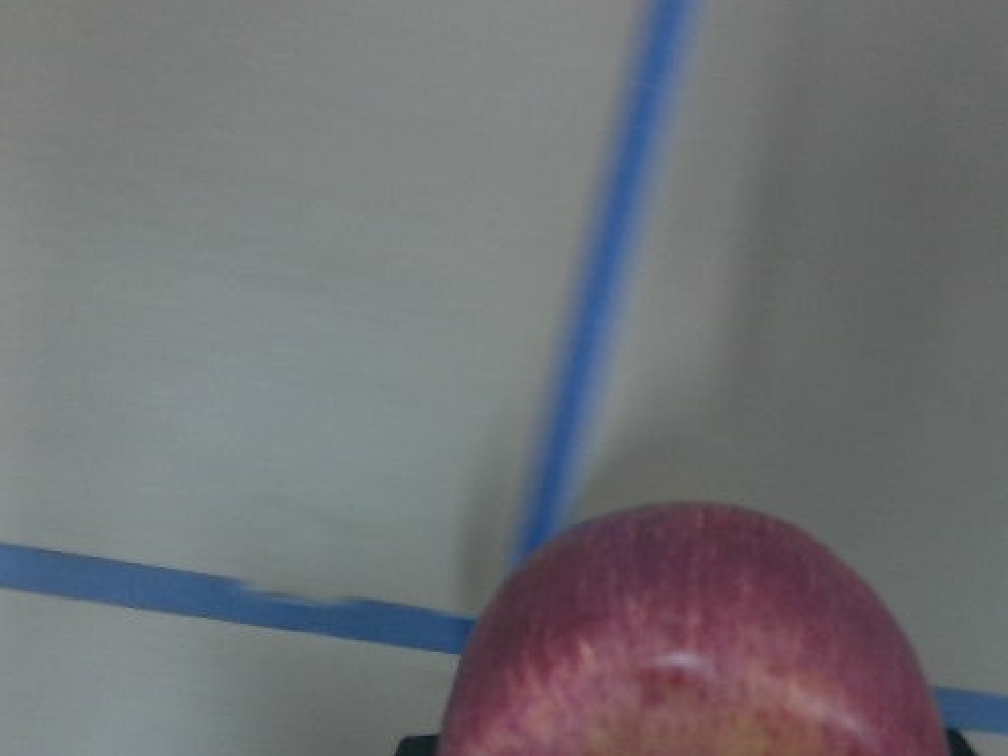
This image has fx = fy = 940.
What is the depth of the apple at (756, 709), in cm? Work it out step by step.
Actual size ≈ 7.3 cm
Edges: (446, 709), (935, 709)
Size in pixels = 935 − 446 = 489 px
Depth = focal length × actual size / size in pixels = 940 × 7.3 / 489 = 14.0 cm
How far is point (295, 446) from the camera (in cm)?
21.1
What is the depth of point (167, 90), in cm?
19.9
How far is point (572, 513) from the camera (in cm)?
21.9
